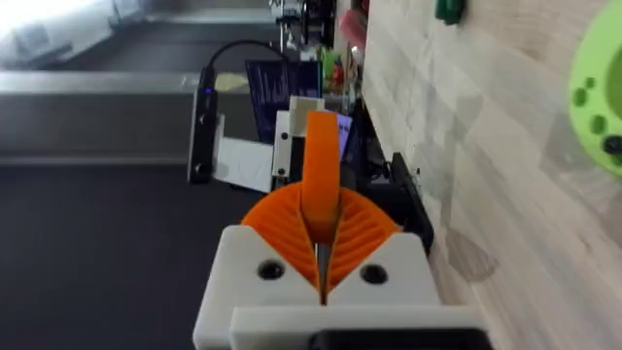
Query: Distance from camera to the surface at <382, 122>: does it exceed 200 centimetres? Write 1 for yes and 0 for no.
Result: 0
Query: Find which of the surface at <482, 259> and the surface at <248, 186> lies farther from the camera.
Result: surface at <248, 186>
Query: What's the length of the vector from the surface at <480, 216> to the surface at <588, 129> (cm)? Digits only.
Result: 16.4
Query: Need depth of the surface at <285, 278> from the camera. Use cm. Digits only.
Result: 11.4
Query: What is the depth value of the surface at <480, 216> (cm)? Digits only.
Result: 31.3
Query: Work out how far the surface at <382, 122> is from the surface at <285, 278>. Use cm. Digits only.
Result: 58.6
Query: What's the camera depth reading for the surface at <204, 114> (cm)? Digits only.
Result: 41.6
